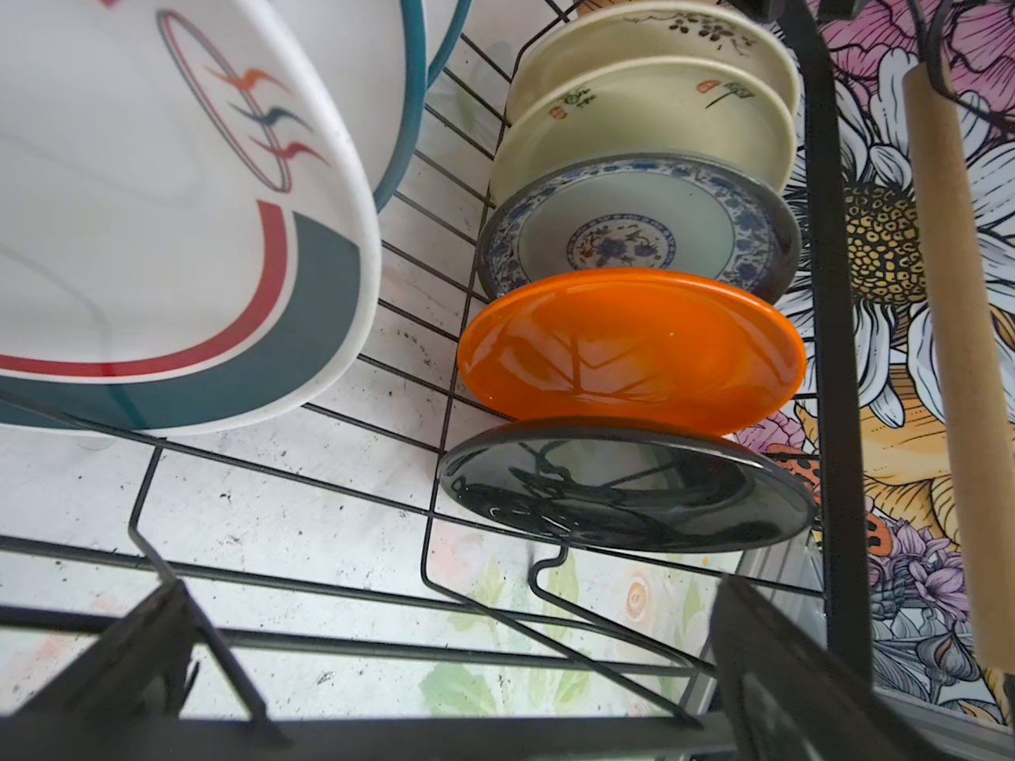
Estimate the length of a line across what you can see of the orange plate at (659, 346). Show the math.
Real span ≈ 13.9 cm
Edges: (464, 335), (806, 361)
Span in the image = √((806 − 464)² + (361 − 335)²) = 343 px
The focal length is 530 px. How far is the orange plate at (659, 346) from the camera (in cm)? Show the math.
Depth = focal length × real span ÷ span in the image = 530 × 13.9 ÷ 343 = 21.5 cm
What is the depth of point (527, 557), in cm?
30.5
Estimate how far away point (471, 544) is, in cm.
28.2
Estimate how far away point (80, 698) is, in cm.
6.6
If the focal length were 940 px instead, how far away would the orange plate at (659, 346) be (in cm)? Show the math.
Depth = focal length × real span ÷ span in the image = 940 × 13.9 ÷ 343 = 38.1 cm
